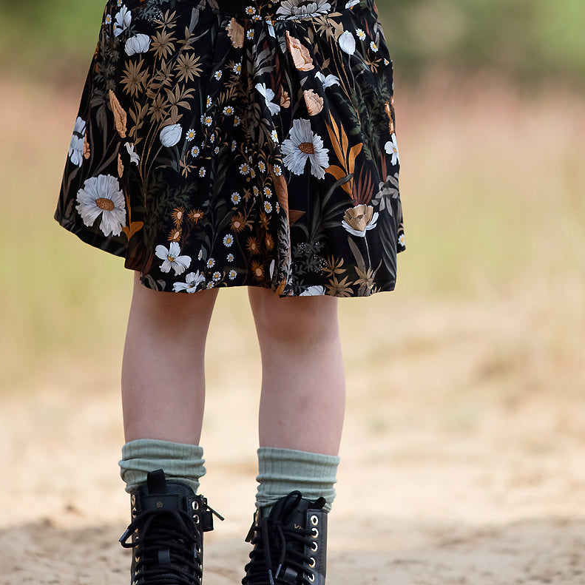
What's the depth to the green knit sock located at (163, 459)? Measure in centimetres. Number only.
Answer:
120.8
